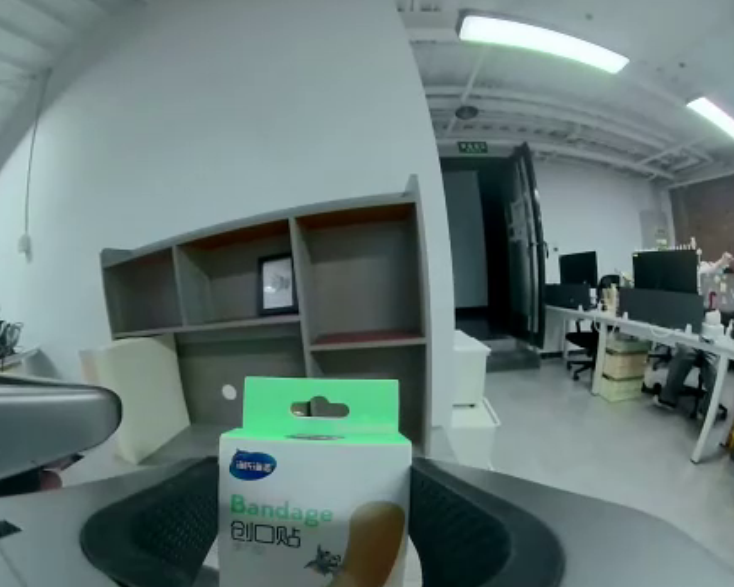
Would you say the box at <314, 533> sits under 0.034 m away from the camera?
a) Yes
b) No
b)
What depth does the camera see the surface at <336, 132> at?
a) 0.612 m
b) 1.150 m
c) 0.326 m
a)
Which is nearest the camera out of the surface at <237, 191> and the surface at <530, 463>?
a) the surface at <237, 191>
b) the surface at <530, 463>
a)
Which is closest to the camera between the surface at <424, 235> and the surface at <238, 419>?
a) the surface at <424, 235>
b) the surface at <238, 419>
a)
Which one's further back, the surface at <473, 269> or the surface at <316, 468>?
a) the surface at <316, 468>
b) the surface at <473, 269>
b)
